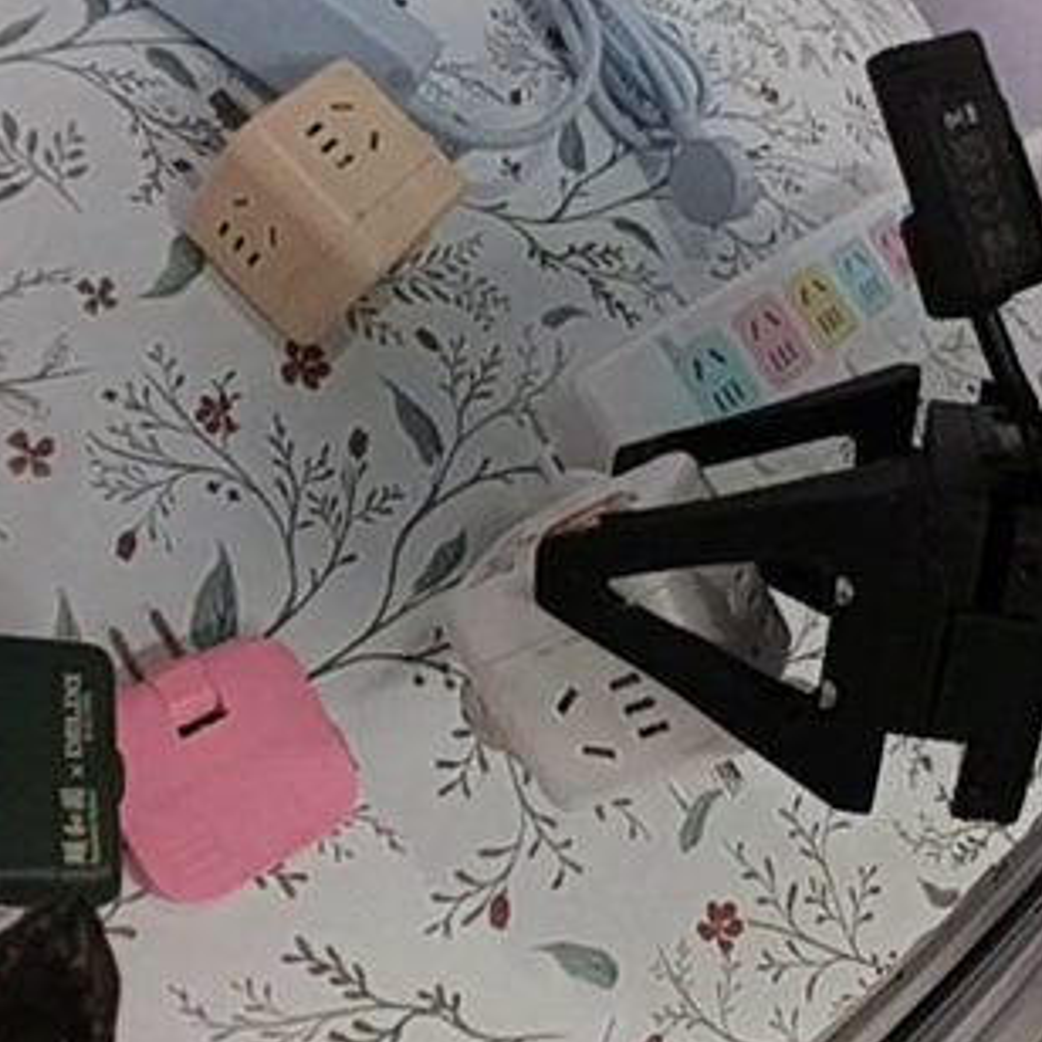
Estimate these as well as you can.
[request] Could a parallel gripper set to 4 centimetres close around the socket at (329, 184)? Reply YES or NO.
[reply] NO.
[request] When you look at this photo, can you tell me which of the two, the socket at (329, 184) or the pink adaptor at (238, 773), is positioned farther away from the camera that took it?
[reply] The socket.
